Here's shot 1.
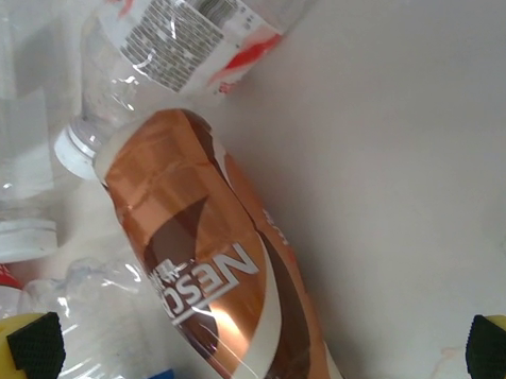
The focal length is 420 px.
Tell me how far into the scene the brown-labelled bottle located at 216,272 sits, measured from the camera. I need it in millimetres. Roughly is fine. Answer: 143 mm.
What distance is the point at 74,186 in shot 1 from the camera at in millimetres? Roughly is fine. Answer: 275 mm.
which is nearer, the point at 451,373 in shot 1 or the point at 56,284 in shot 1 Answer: The point at 451,373 in shot 1.
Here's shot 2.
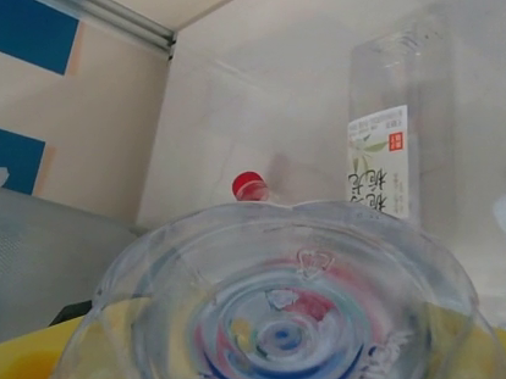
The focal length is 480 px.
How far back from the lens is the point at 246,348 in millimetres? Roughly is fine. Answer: 78 mm.
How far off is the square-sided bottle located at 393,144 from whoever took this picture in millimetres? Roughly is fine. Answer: 323 mm.
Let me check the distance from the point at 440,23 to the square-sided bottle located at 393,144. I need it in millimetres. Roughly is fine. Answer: 131 mm.
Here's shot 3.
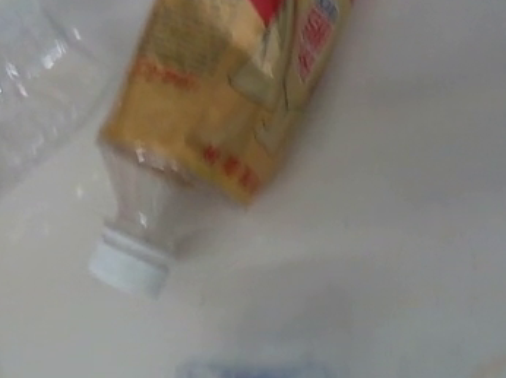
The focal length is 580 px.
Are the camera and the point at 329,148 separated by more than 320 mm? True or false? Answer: False.
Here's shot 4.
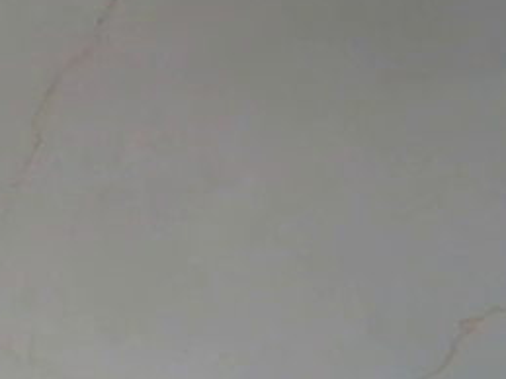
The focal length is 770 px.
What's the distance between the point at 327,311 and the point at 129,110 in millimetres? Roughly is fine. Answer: 99 mm.
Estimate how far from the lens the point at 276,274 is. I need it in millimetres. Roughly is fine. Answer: 249 mm.
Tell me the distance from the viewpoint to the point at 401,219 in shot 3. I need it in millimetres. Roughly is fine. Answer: 228 mm.
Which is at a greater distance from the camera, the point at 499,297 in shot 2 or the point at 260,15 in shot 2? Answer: The point at 260,15 in shot 2.
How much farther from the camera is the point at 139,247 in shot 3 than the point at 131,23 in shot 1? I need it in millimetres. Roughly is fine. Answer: 46 mm.
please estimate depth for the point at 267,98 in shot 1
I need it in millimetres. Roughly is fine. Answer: 201 mm.
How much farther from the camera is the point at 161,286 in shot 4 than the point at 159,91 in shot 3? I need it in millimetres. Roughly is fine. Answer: 62 mm.
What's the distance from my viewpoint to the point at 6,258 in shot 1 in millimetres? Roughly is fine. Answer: 253 mm.
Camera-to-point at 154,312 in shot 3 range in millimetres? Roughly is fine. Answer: 246 mm.
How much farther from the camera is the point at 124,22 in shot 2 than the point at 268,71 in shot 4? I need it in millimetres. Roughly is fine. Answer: 527 mm.
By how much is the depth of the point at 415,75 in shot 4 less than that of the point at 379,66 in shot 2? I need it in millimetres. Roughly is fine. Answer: 176 mm.
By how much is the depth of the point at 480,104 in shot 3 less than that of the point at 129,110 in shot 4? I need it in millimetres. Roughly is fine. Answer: 43 mm.
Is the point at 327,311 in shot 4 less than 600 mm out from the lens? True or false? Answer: True.
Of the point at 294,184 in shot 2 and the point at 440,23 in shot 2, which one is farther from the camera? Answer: The point at 294,184 in shot 2.
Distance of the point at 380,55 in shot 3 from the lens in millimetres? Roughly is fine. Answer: 249 mm.
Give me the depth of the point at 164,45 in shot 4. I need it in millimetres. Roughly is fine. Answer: 272 mm.
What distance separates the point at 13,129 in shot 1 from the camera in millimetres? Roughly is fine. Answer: 257 mm.
